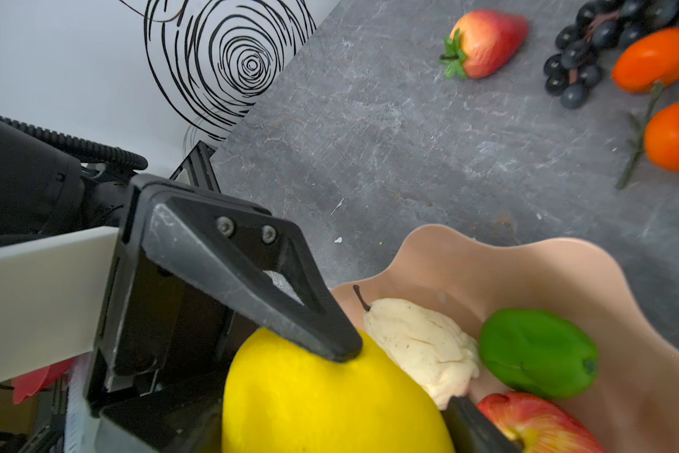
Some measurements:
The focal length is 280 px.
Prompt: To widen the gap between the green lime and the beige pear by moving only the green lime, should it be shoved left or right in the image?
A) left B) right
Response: B)

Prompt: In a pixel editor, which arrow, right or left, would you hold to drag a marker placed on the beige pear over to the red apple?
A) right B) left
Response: A)

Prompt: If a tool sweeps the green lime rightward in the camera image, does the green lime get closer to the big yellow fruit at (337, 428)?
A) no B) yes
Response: A)

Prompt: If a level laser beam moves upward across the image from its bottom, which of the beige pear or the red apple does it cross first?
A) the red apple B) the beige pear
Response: A)

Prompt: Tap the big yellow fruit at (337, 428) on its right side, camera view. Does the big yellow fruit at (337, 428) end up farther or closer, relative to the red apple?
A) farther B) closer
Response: A)

